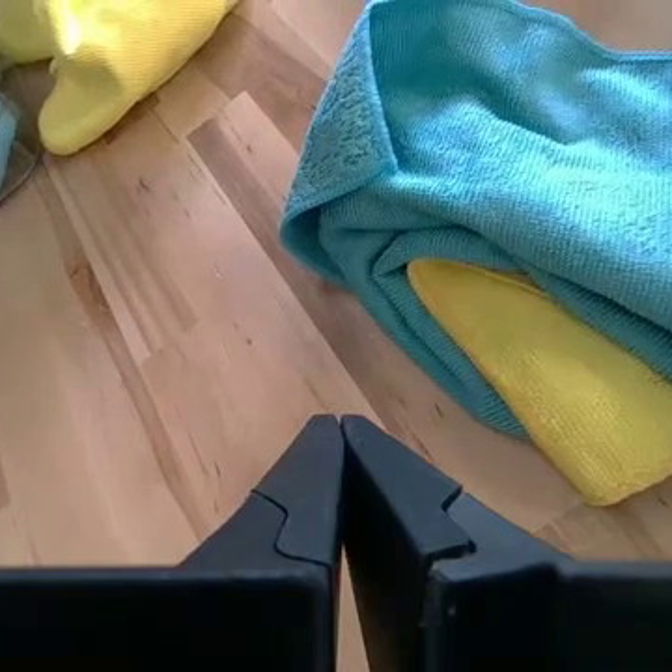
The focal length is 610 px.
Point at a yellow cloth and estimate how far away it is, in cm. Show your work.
Location: (618, 426)
Edges: (536, 442), (605, 336)
Size in the image = √((605 − 536)² + (442 − 336)²) = 126 px
Actual size ≈ 4.3 cm
Depth = focal length × actual size ÷ size in the image = 610 × 4.3 ÷ 126 = 20.8 cm
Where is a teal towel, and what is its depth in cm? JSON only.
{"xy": [626, 176], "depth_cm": 21.4}
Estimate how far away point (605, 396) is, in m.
0.201
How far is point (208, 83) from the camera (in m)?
0.369
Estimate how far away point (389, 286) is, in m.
0.251
